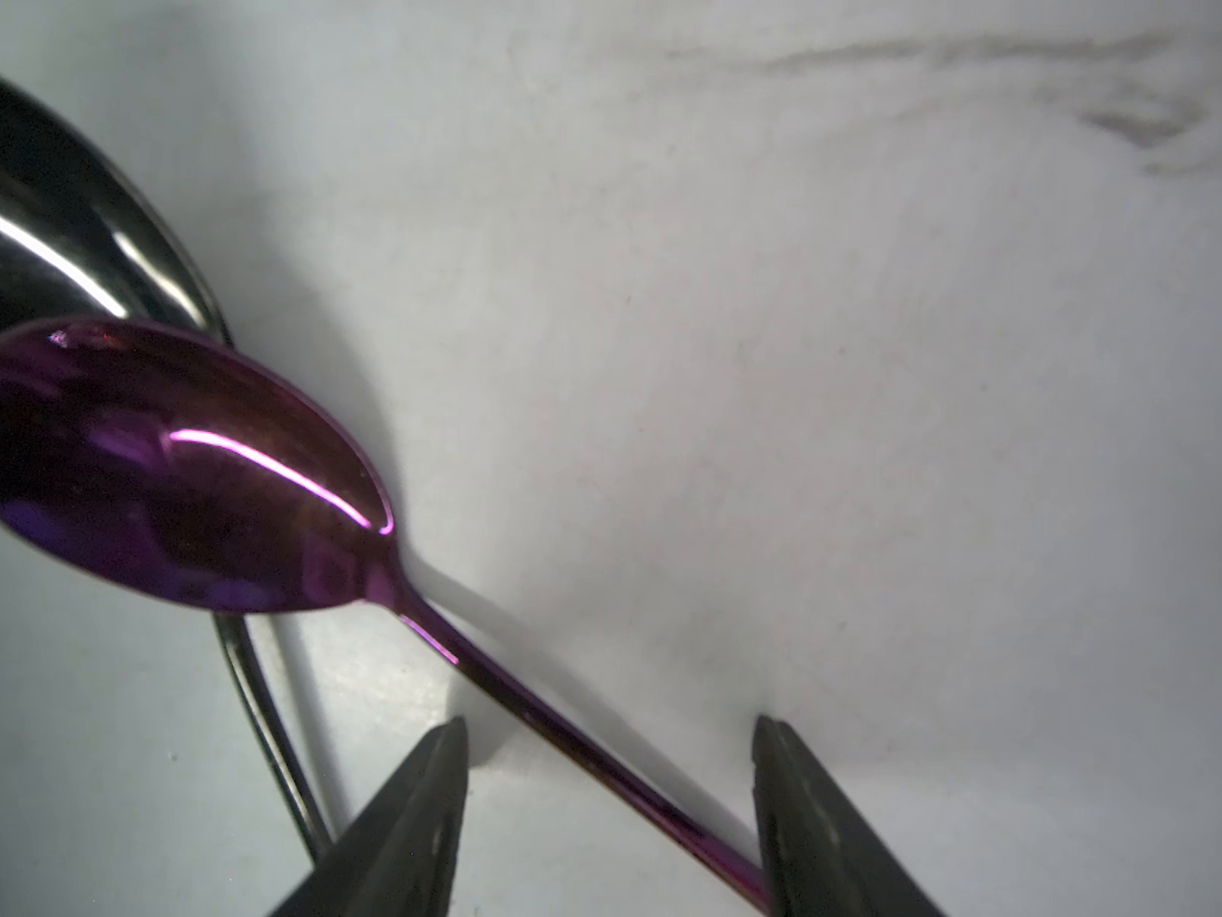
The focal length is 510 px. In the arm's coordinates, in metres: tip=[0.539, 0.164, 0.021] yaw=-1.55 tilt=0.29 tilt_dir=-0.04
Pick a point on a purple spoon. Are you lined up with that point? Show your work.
Purple spoon: at (172, 469)
Going straight down, the gripper lands at: (610, 749)
Gap right in the image ≈ -0.062 m
Gap up in the image ≈ 0.052 m
Image right, in the arm's axes = (cos(yaw), sin(yaw)) = (cos(-1.55), sin(-1.55)) = (0.021, -1.000)
Image up, in the arm's axes = (-sin(yaw), cos(yaw)) = (1.000, 0.021)
Move = gap right × image right + gap up × image up = -0.062 × (0.021, -1.000) + 0.052 × (1.000, 0.021) = (0.051, 0.063) m
Target = tip + move = (0.539, 0.164) + (0.051, 0.063) = (0.590, 0.227) m
Distance to move = √(0.051² + 0.063²) = 0.081 m
Lined up (within 0.02 m)? 0.081 ≥ 0.02, so no
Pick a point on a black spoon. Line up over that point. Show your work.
Black spoon: at (14, 205)
Going straight down, the gripper lands at: (610, 749)
Gap right in the image ≈ -0.078 m
Gap up in the image ≈ 0.085 m
Image right, in the arm's axes = (cos(yaw), sin(yaw)) = (cos(-1.55), sin(-1.55)) = (0.021, -1.000)
Image up, in the arm's axes = (-sin(yaw), cos(yaw)) = (1.000, 0.021)
Move = gap right × image right + gap up × image up = -0.078 × (0.021, -1.000) + 0.085 × (1.000, 0.021) = (0.083, 0.080) m
Target = tip + move = (0.539, 0.164) + (0.083, 0.080) = (0.622, 0.244) m
Distance to move = √(0.083² + 0.080²) = 0.115 m
Lined up before moving (within 0.02 m)? 0.115 ≥ 0.02, so no
